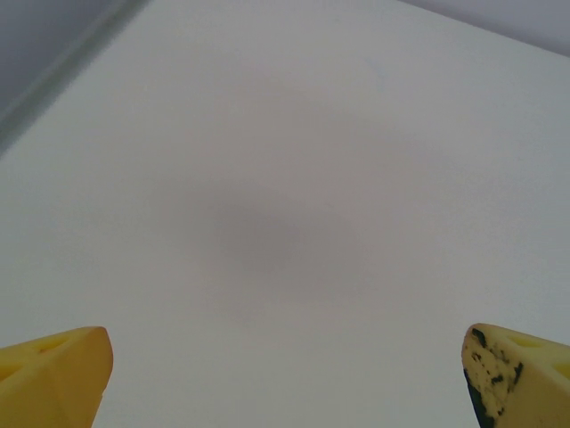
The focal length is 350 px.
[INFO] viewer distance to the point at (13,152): 273 millimetres
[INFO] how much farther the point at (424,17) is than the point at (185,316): 170 millimetres
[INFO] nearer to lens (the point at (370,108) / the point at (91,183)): the point at (91,183)
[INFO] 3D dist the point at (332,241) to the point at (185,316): 118 millimetres
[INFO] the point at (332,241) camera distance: 266 millimetres
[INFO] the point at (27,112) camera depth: 289 millimetres
